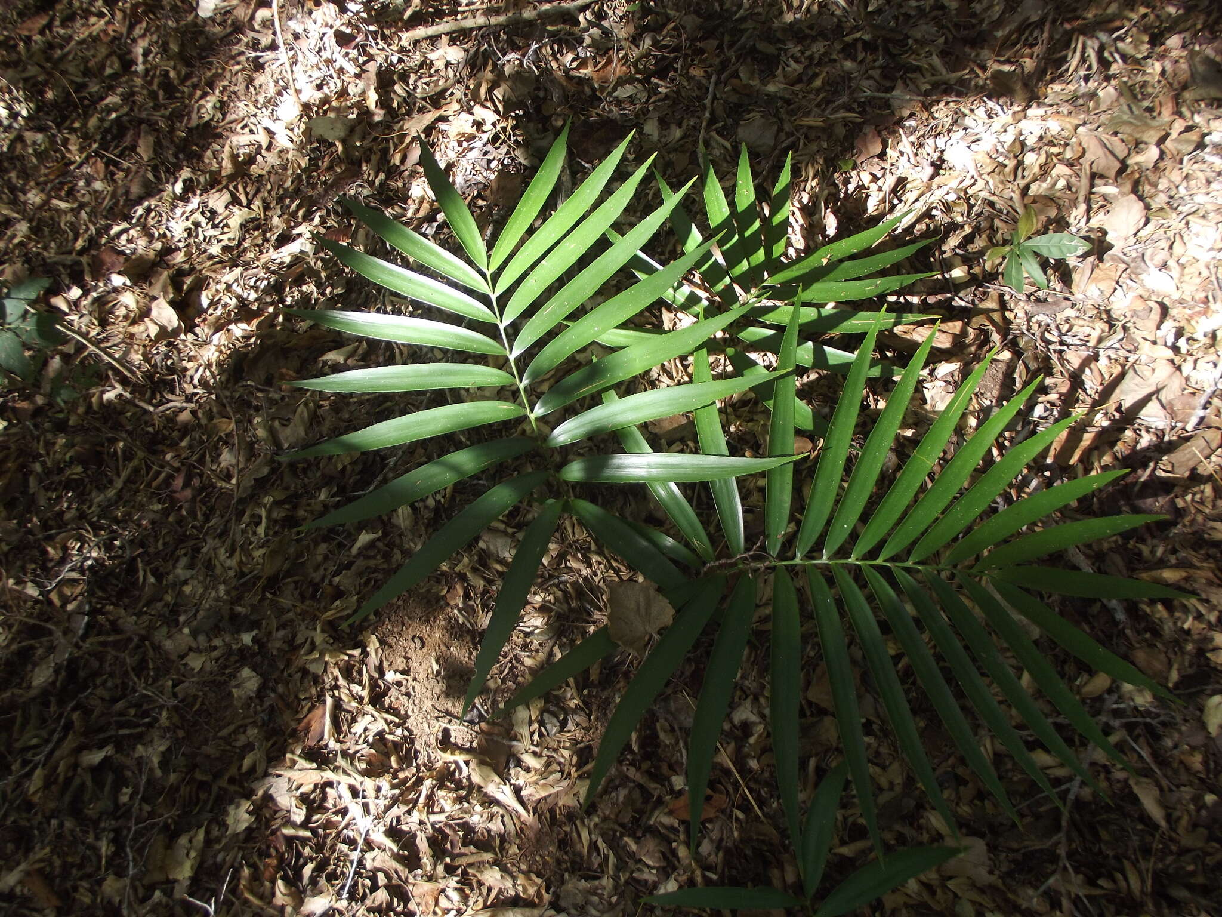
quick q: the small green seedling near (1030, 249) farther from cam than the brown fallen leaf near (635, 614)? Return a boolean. true
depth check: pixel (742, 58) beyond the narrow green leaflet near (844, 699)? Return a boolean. true
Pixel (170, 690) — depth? about 0.646 m
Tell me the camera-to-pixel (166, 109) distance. about 0.883 m
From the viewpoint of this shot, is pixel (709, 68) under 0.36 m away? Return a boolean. false
